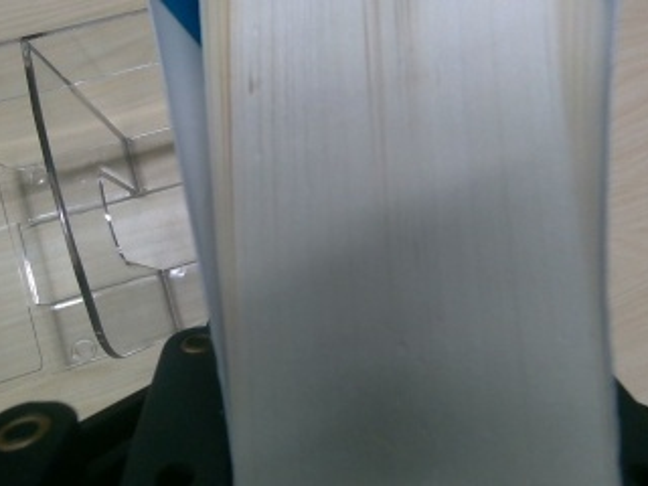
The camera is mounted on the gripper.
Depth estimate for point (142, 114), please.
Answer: 30.7 centimeters
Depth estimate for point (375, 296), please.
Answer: 5.9 centimeters
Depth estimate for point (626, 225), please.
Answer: 33.8 centimeters
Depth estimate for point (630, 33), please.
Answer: 35.7 centimeters
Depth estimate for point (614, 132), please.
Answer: 34.6 centimeters
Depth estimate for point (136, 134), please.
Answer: 30.5 centimeters
